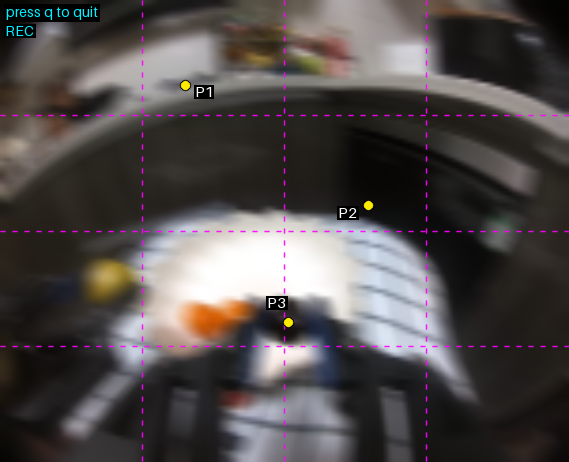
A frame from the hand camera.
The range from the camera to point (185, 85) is fifty-eight centimetres.
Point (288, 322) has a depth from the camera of eleven centimetres.
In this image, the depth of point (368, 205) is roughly sixty-six centimetres.
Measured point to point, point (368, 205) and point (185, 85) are seventy-nine centimetres apart.
